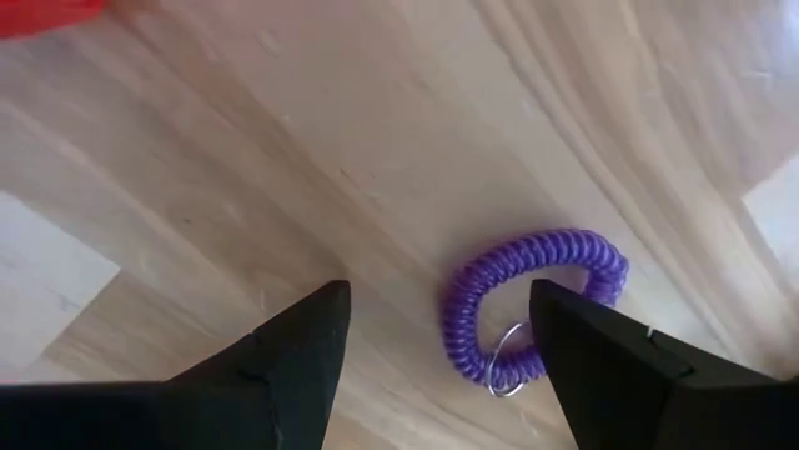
Input: The purple coil at (558, 248) sideways from the fingers: how far? Report lengths in cm. Tell me briefly.
Output: That's 2.8 cm to the right.
Input: camera to the purple coil at (558, 248) distance pls
Report lengths in cm. Tell me briefly.
Output: Close to 10.2 cm.
Input: Find the gripper-frame vertical offset from the pointing axis to the purple coil at (558, 248). Report lengths in cm. Tell me briefly.
Output: 1.4 cm up in the tool frame.
